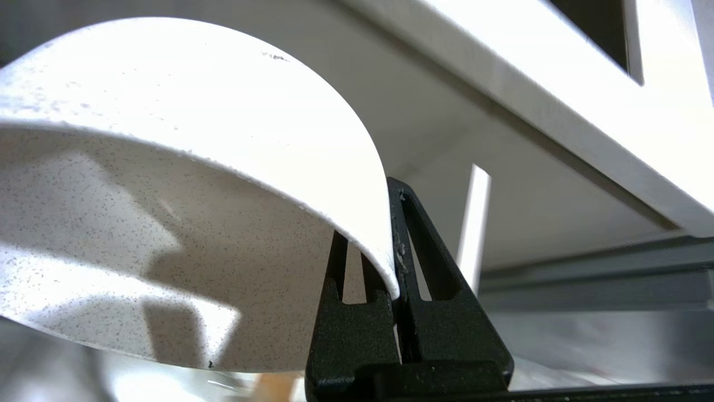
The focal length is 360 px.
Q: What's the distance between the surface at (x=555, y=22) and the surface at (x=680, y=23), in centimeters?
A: 25.1 centimeters.
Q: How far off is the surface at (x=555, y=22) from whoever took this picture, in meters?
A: 0.354 meters.
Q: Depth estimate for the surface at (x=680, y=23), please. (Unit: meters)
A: 0.463 meters.
